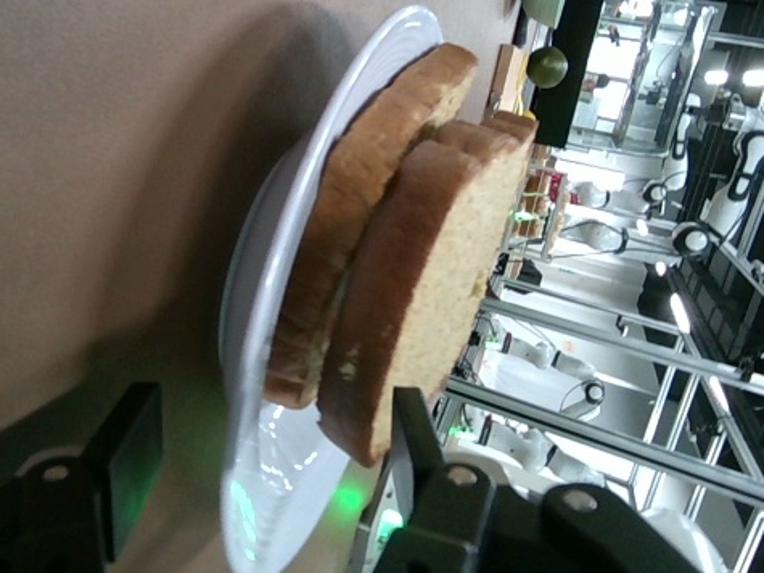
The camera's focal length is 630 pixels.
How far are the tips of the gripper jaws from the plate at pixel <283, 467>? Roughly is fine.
0.09 metres.
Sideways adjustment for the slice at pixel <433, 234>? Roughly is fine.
0.04 metres right.
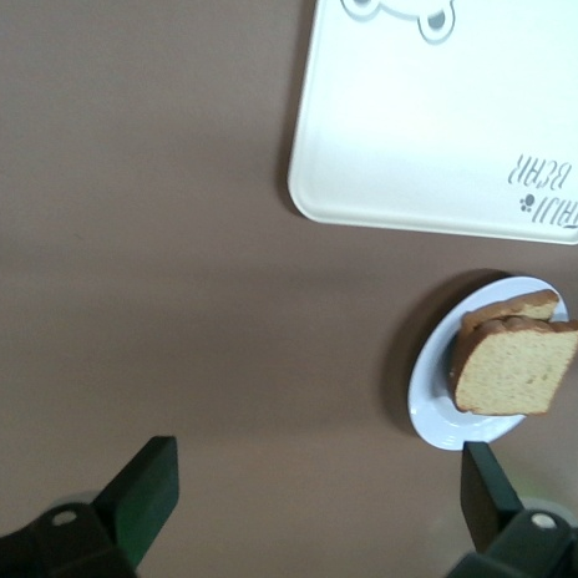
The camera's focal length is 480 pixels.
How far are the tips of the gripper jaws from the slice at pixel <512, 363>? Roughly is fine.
0.36 metres.
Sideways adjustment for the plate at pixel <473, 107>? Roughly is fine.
0.12 metres right.
